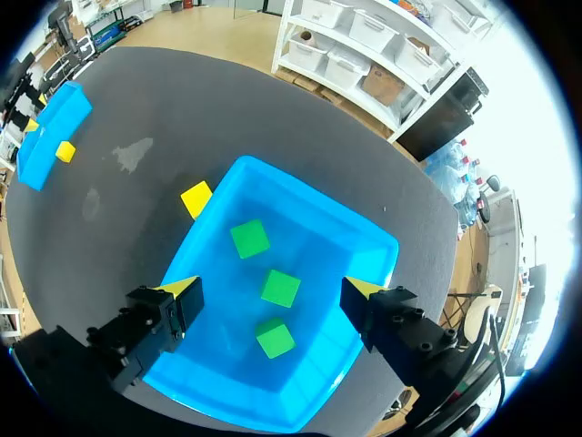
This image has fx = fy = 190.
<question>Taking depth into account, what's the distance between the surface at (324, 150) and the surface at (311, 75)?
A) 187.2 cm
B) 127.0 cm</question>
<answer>B)</answer>
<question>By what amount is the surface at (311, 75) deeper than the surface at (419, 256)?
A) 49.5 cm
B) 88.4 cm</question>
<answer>B)</answer>
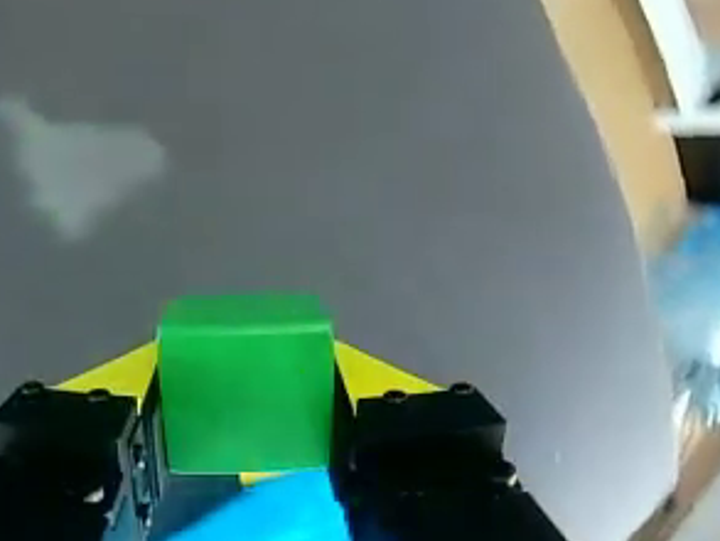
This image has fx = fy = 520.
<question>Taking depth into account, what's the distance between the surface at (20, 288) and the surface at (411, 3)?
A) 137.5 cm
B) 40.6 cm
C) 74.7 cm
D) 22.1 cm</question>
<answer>D)</answer>
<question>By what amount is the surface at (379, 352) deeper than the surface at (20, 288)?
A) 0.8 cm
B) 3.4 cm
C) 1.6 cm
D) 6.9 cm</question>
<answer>D)</answer>
